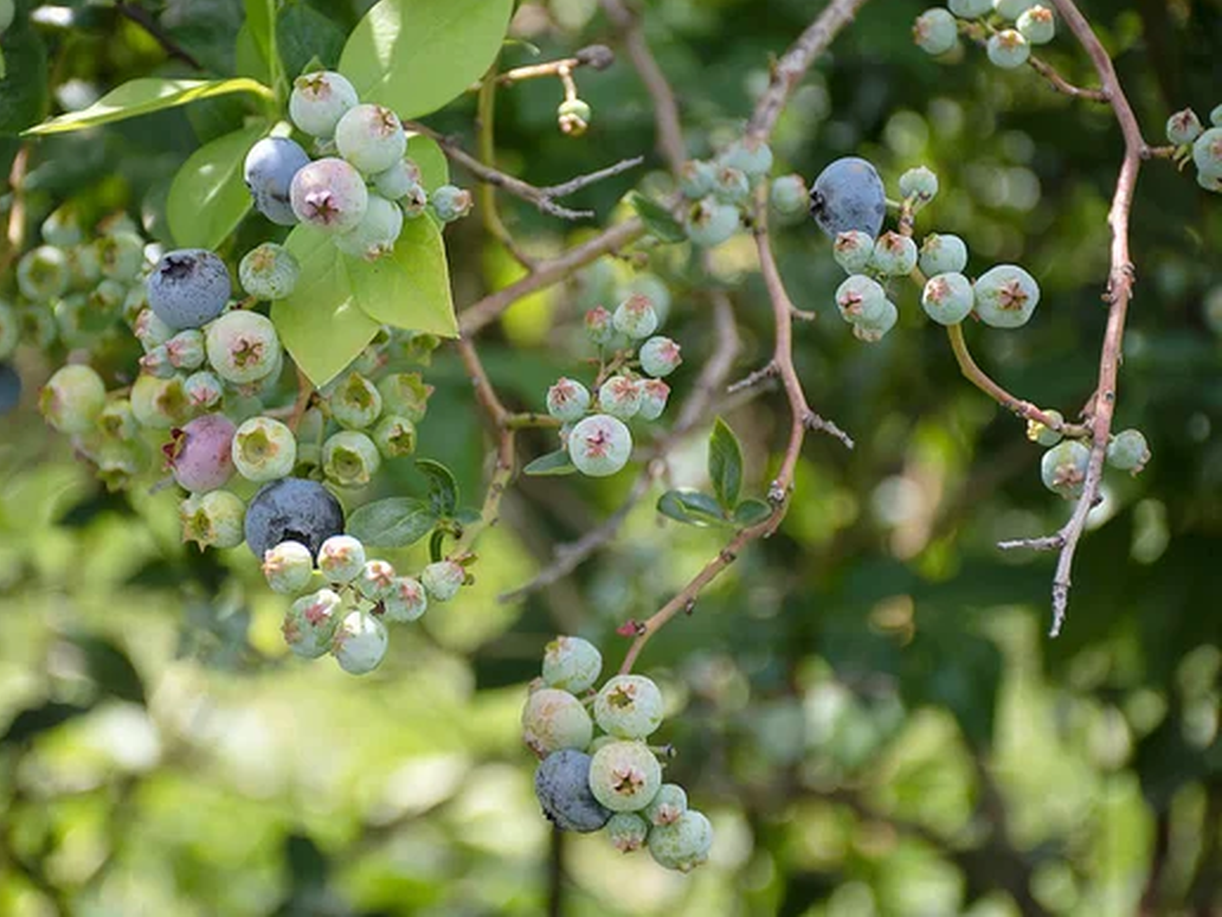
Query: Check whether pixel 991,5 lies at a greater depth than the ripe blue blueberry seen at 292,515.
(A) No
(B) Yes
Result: B
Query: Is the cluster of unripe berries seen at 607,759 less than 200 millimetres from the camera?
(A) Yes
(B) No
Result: B
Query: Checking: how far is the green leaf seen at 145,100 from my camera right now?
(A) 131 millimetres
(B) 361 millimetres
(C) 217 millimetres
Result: B
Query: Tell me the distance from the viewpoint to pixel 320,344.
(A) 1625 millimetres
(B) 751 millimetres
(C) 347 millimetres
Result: C
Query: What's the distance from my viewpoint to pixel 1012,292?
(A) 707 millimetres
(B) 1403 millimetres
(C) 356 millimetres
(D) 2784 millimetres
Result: C
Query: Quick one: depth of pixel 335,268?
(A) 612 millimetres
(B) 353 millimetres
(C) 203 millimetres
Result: B
